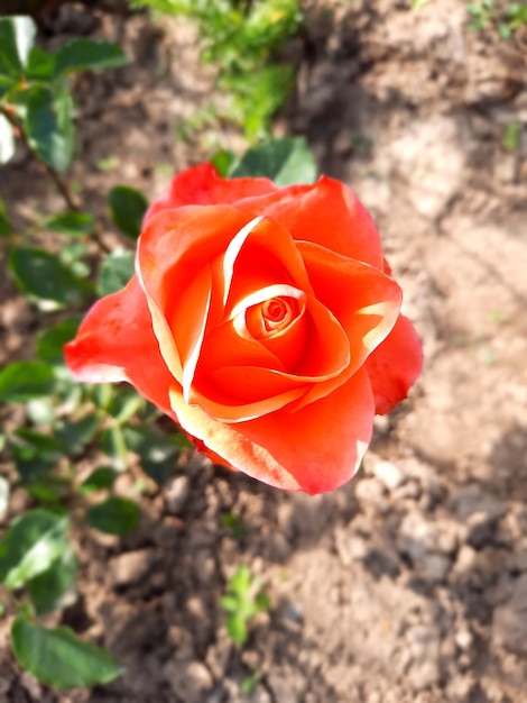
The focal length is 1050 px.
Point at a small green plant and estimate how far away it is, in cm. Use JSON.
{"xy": [243, 603], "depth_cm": 51.2}
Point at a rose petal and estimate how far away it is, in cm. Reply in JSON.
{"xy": [292, 439], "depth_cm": 31.4}
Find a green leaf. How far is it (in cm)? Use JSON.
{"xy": [61, 656], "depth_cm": 42.9}
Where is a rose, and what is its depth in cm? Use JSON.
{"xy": [258, 326], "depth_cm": 30.6}
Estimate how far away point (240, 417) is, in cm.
29.9
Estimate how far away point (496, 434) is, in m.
0.528
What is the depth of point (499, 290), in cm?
55.7
